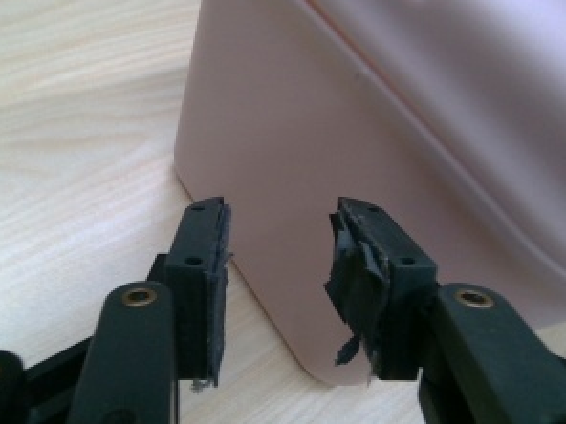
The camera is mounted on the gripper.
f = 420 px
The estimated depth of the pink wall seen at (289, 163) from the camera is 13.8 cm.
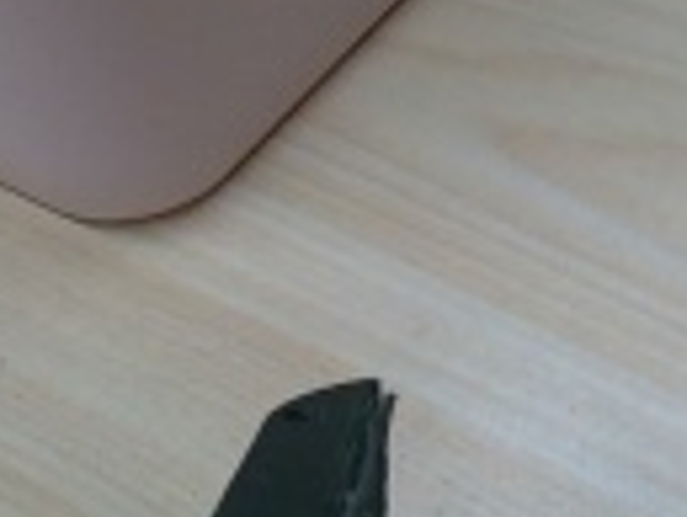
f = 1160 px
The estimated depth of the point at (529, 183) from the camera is 19.3 cm.
